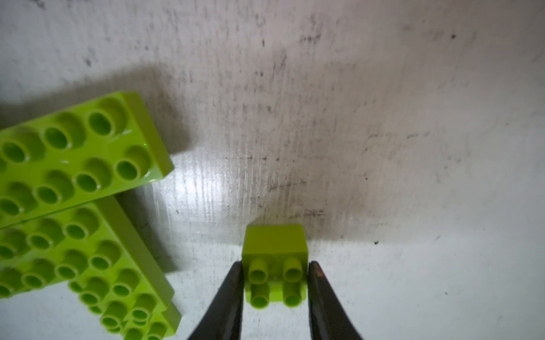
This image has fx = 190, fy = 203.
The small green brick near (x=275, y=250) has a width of 0.030 m.
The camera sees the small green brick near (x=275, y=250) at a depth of 0.090 m.
